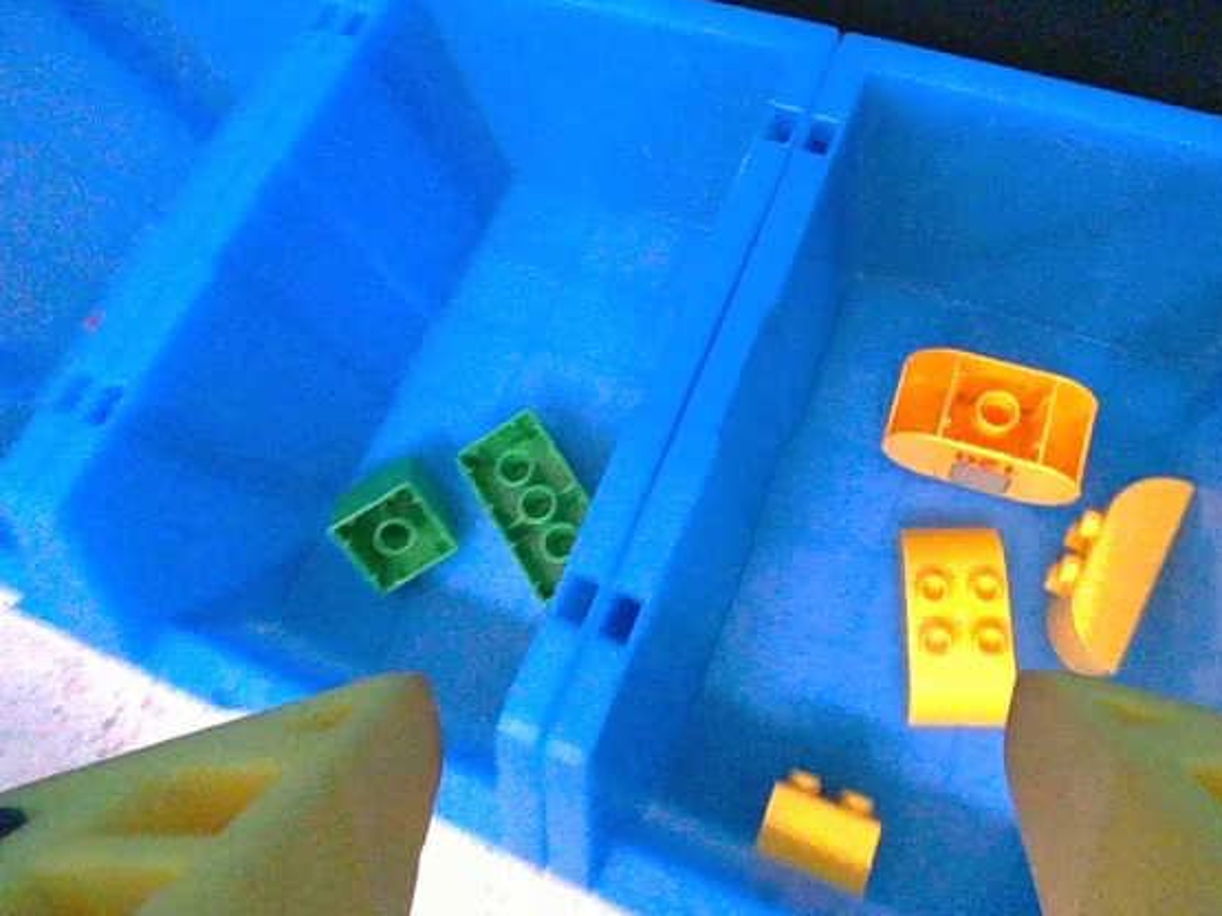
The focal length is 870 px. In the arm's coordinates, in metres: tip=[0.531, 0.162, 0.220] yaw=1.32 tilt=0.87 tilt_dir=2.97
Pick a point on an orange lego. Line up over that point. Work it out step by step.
Orange lego: pixel (952, 569)
Where the gripper would land: (775, 747)
Offset right in the picture ≈ 0.059 m
Offset up in the picture ≈ 0.052 m
Picture right, in the arm's axes = (cos(yaw), sin(yaw)) = (cos(1.32), sin(1.32)) = (0.248, 0.969)
Picture up, in the arm's axes = (-sin(yaw), cos(yaw)) = (-0.969, 0.248)
Move = offset right × picture right + offset up × picture up = 0.059 × (0.248, 0.969) + 0.052 × (-0.969, 0.248) = (-0.036, 0.070) m
Target = tip + move = (0.531, 0.162) + (-0.036, 0.070) = (0.495, 0.232) m
Length of the move = √((-0.036)² + 0.070²) = 0.079 m
Lined up before moving (within 0.02 m)? 0.079 ≥ 0.02, so no
